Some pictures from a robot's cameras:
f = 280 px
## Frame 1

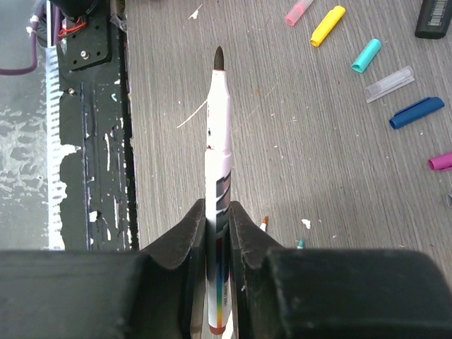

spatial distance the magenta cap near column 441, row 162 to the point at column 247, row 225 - 22.1 centimeters
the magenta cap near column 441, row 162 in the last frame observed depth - 23.3 centimeters
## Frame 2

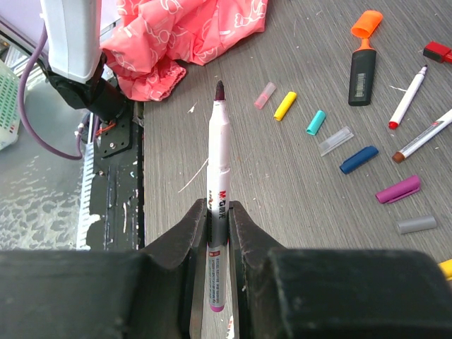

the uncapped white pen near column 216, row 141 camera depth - 11.0 centimeters
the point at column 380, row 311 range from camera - 3.0 centimeters
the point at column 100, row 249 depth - 42.6 centimeters
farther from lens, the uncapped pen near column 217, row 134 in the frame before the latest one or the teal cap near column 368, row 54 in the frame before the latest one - the teal cap
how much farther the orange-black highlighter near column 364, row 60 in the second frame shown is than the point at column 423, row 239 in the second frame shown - 8.0 centimeters
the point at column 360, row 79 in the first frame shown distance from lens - 27.0 centimeters
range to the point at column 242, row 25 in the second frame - 45.0 centimeters
